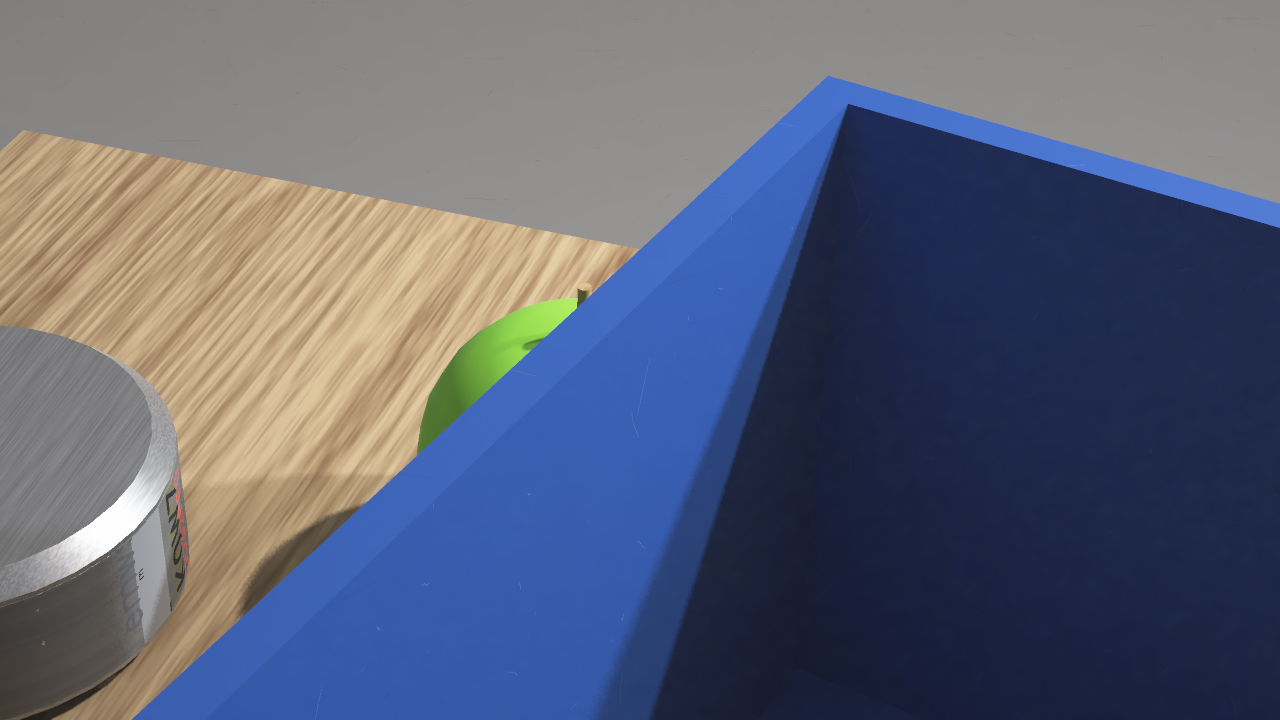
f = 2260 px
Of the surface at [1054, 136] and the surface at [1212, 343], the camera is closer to the surface at [1212, 343].
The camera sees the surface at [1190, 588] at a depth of 35.8cm.
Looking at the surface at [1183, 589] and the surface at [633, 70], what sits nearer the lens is the surface at [1183, 589].
